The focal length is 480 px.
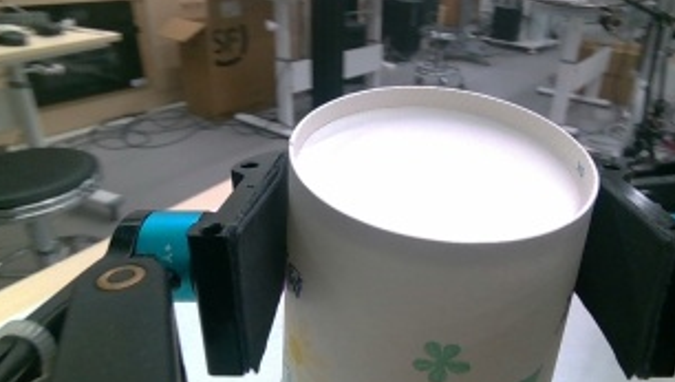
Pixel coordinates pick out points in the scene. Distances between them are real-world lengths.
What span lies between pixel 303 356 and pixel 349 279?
24 millimetres

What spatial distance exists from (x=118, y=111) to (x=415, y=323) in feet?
9.733

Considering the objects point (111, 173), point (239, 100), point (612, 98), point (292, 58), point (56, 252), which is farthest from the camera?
point (612, 98)

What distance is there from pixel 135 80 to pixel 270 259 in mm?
2978

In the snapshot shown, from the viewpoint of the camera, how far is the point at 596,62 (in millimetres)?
2751

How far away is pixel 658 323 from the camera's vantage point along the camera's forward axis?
73 millimetres

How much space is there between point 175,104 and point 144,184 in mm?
1072

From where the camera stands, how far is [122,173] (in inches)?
84.24

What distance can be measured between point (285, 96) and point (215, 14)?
560 mm

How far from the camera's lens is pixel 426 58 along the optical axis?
4096 mm

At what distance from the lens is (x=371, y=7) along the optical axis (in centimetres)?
289.2

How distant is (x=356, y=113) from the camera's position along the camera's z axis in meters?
0.110

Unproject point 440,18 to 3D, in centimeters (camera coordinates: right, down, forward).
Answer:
(107.4, -179.8, 488.2)

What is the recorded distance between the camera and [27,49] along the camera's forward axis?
1.354m

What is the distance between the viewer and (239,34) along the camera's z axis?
2.599 metres

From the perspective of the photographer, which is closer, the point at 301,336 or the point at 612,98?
the point at 301,336

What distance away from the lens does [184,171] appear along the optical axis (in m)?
2.156

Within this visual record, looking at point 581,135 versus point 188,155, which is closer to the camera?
point 188,155

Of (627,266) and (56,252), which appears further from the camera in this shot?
(56,252)

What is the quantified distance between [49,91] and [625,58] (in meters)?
3.337

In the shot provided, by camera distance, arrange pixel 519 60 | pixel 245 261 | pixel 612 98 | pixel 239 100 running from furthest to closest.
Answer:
pixel 519 60
pixel 612 98
pixel 239 100
pixel 245 261

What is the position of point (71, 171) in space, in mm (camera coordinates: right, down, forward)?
(-621, -47, 1183)

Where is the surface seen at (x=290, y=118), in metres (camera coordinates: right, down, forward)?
(-0.239, -0.377, 2.501)
